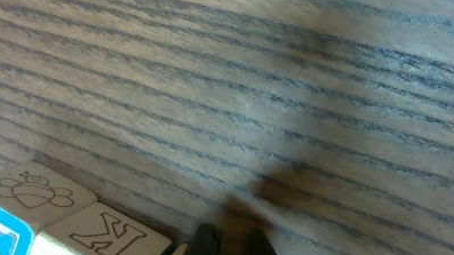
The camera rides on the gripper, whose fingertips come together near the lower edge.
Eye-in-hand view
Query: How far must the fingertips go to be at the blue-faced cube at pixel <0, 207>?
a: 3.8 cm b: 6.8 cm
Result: b
